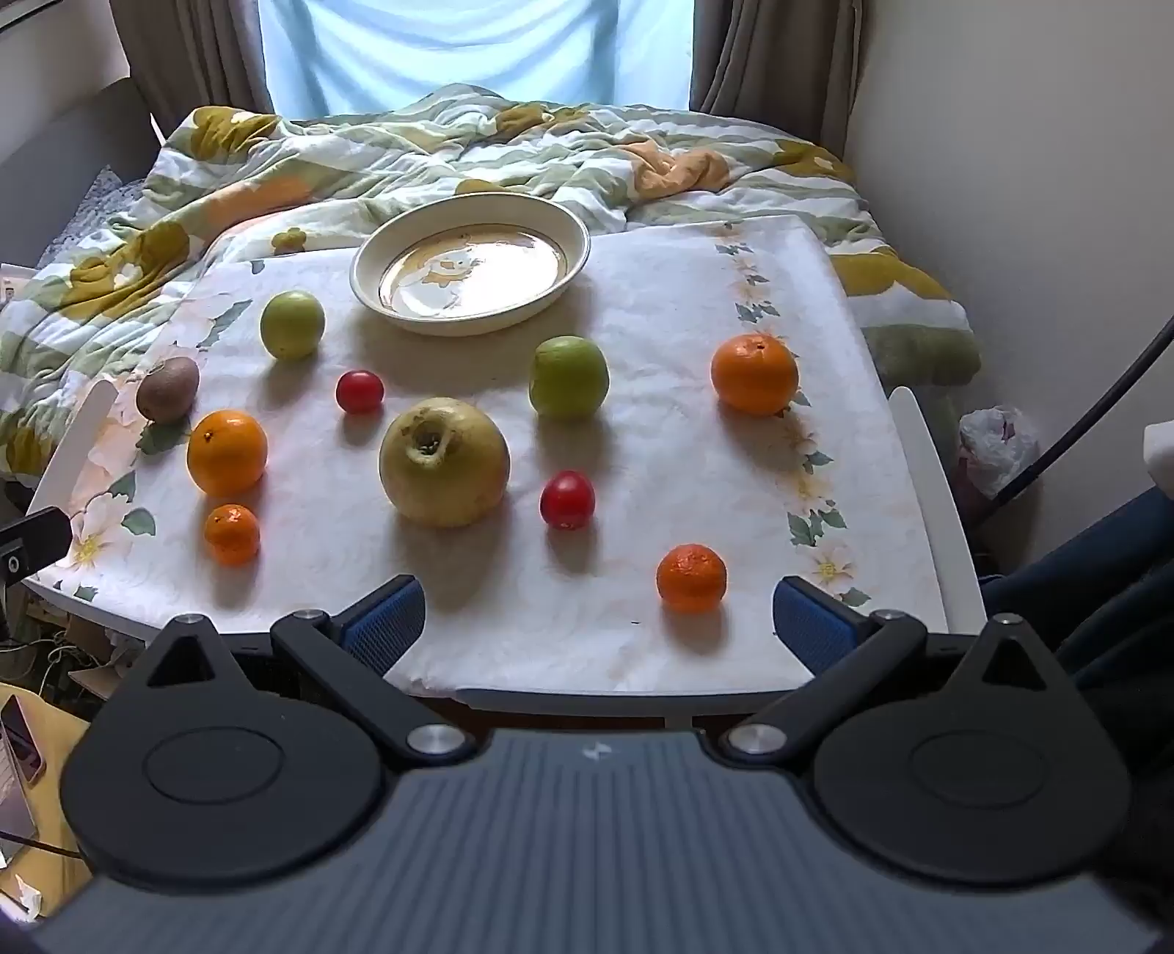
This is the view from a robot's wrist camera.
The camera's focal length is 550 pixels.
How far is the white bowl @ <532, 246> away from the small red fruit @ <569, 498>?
10.5 inches

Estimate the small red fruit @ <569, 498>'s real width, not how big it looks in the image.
1.1 inches

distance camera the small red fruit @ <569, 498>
11.4 inches

